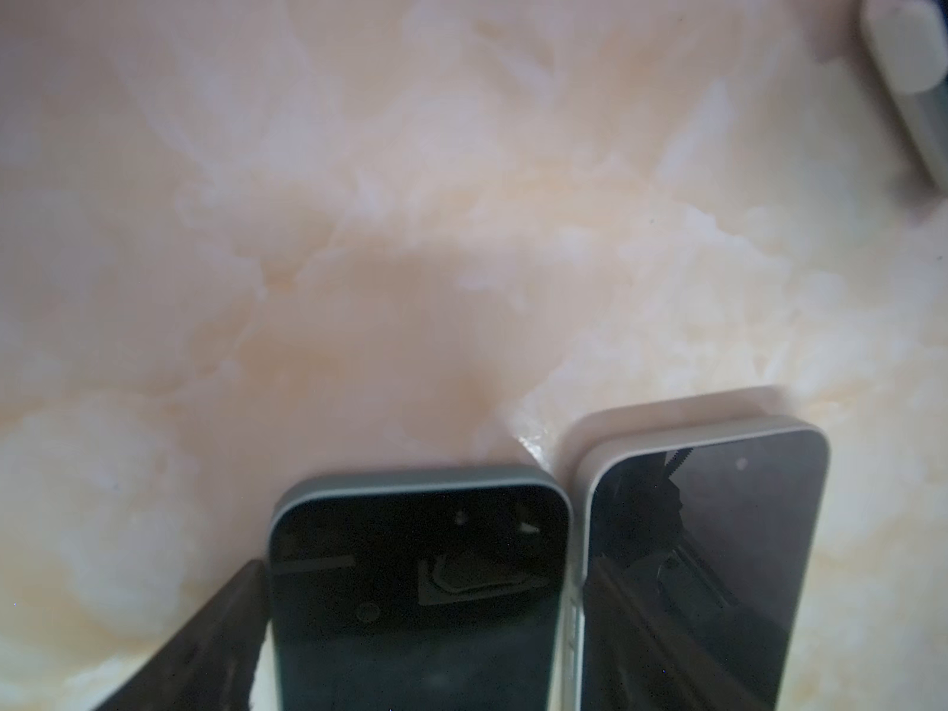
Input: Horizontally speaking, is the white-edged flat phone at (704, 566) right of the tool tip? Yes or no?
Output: yes
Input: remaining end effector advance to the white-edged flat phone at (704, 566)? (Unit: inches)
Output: Around 0.4 in to go.
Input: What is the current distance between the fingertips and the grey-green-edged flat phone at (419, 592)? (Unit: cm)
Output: Approximately 0.3 cm.
